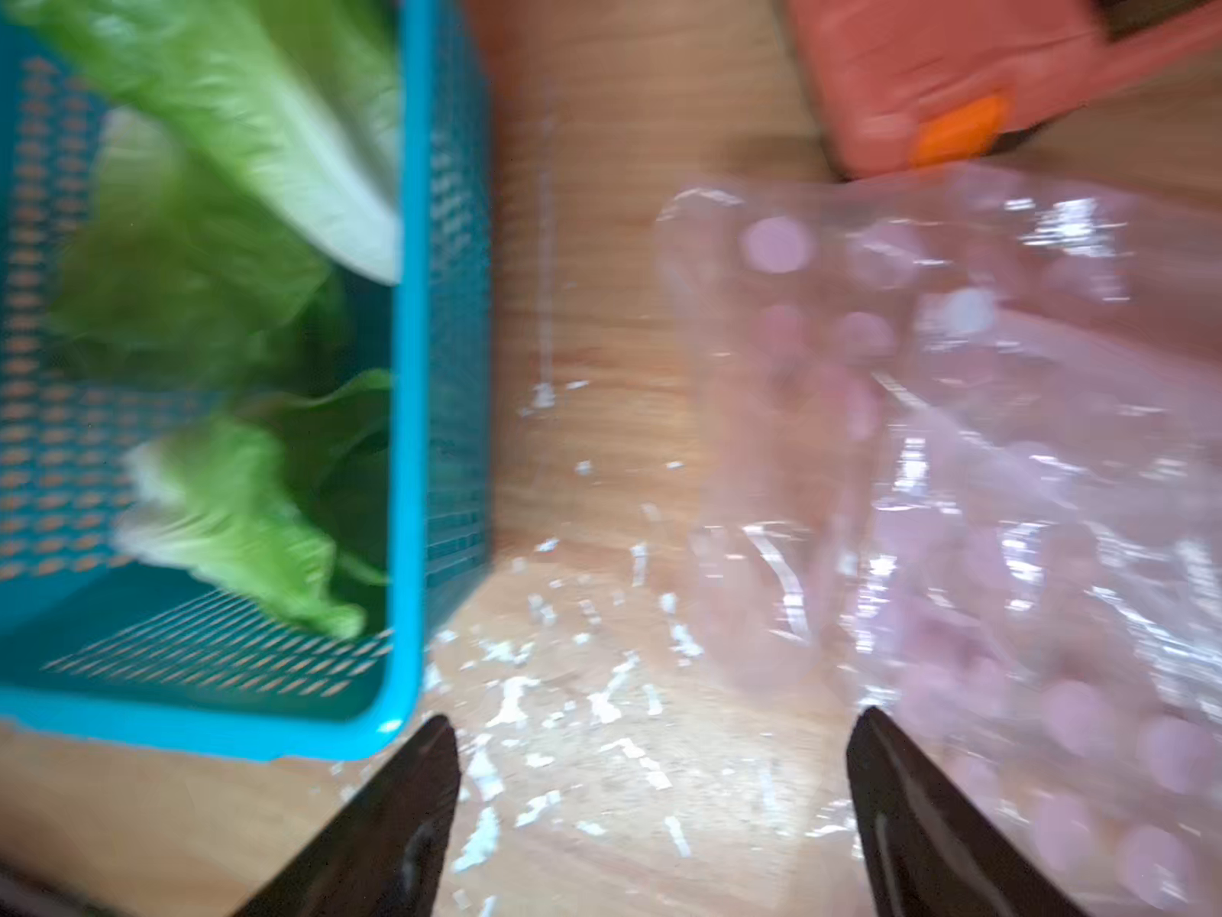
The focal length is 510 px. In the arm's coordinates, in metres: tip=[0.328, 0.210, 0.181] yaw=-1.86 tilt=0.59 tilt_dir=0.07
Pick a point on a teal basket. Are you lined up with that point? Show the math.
Teal basket: at (91, 644)
Going straight down, the gripper lands at: (739, 584)
Error right in the image ≈ -0.285 m
Error up in the image ≈ -0.022 m
Image right, in the arm's axes = (cos(yaw), sin(yaw)) = (cos(-1.86), sin(-1.86)) = (-0.285, -0.958)
Image up, in the arm's axes = (-sin(yaw), cos(yaw)) = (0.958, -0.285)
Move = error right × image right + error up × image up = -0.285 × (-0.285, -0.958) + (-0.022) × (0.958, -0.285) = (0.060, 0.279) m
New position = tip + move = (0.328, 0.210) + (0.060, 0.279) = (0.388, 0.489) m
Length of the move = √(0.060² + 0.279²) = 0.285 m
Lined up (within 0.02 m)? 0.285 ≥ 0.02, so no
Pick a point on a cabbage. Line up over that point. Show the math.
Cabbage: at (193, 62)
Going straight down, the gripper lands at: (739, 584)
Error right in the image ≈ -0.197 m
Error up in the image ≈ 0.197 m
Image right, in the arm's axes = (cos(yaw), sin(yaw)) = (cos(-1.86), sin(-1.86)) = (-0.285, -0.958)
Image up, in the arm's axes = (-sin(yaw), cos(yaw)) = (0.958, -0.285)
Move = error right × image right + error up × image up = -0.197 × (-0.285, -0.958) + 0.197 × (0.958, -0.285) = (0.245, 0.133) m
New position = tip + move = (0.328, 0.210) + (0.245, 0.133) = (0.573, 0.343) m
Length of the move = √(0.245² + 0.133²) = 0.279 m
Already lined up (within 0.02 m)? 0.279 ≥ 0.02, so no
